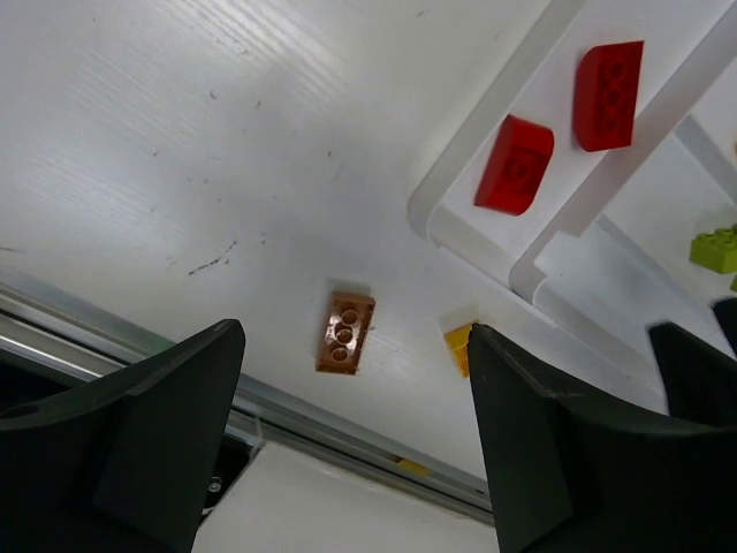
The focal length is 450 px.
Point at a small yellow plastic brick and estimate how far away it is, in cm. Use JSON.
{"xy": [712, 250], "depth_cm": 35.0}
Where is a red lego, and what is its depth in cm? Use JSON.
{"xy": [607, 77], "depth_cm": 27.8}
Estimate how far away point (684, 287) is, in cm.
38.6
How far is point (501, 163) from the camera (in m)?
0.291
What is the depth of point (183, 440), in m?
0.104
